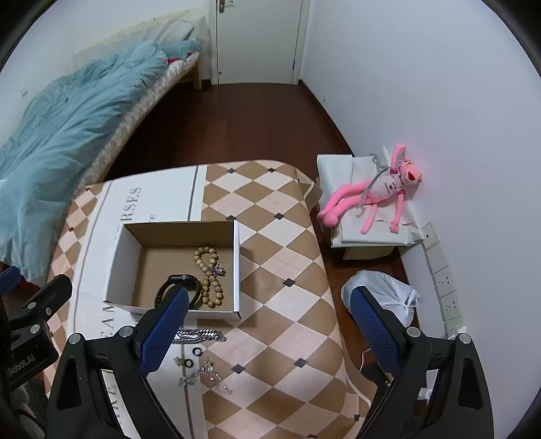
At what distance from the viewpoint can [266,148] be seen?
1193mm

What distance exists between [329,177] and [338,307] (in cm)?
50.4

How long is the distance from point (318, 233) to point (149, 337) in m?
0.857

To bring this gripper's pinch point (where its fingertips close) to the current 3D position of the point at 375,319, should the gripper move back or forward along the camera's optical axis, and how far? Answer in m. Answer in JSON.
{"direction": "back", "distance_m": 0.052}

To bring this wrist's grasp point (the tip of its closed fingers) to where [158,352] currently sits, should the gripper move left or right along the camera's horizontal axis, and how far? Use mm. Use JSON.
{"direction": "left", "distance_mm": 47}

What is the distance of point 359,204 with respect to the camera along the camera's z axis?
69.7cm

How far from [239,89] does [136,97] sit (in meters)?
1.414

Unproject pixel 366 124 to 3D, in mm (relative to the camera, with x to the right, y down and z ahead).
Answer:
(510, -554, 907)

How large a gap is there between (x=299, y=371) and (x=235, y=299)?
13.9 cm

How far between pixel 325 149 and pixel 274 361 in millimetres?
1277

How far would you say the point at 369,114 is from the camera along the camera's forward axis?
85.9cm

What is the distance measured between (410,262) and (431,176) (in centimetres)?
34.8

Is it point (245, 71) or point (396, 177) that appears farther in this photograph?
point (245, 71)

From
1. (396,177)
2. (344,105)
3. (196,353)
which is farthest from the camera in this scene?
(344,105)

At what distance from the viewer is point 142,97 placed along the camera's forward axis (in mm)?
684

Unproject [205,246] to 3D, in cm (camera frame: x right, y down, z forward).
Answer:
(-10.0, 2.6, 32.1)

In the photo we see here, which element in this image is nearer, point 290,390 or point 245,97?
point 290,390

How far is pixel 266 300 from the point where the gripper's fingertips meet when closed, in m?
0.173

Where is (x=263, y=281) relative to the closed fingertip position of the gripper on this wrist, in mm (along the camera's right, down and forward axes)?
(-9, 40, 175)

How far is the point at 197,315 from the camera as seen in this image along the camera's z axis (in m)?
0.239

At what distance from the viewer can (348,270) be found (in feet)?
2.587

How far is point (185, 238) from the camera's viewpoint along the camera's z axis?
300 millimetres

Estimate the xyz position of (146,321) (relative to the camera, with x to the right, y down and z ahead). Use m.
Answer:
(-0.052, 0.039, 0.071)

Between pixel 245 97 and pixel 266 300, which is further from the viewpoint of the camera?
pixel 245 97

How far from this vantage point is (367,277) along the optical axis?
0.677 meters

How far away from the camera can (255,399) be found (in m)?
0.209

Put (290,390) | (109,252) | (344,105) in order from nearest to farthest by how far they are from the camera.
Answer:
1. (290,390)
2. (109,252)
3. (344,105)
